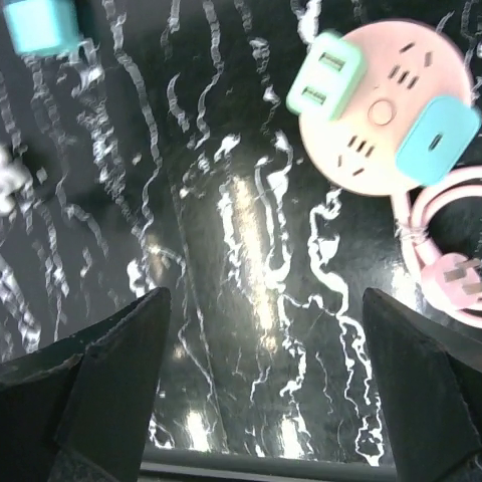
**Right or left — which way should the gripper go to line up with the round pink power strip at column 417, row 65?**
Right

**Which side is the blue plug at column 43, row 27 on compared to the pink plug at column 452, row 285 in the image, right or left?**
Left

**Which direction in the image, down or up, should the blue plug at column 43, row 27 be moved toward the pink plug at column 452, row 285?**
Down

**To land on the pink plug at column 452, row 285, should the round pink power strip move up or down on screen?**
Down

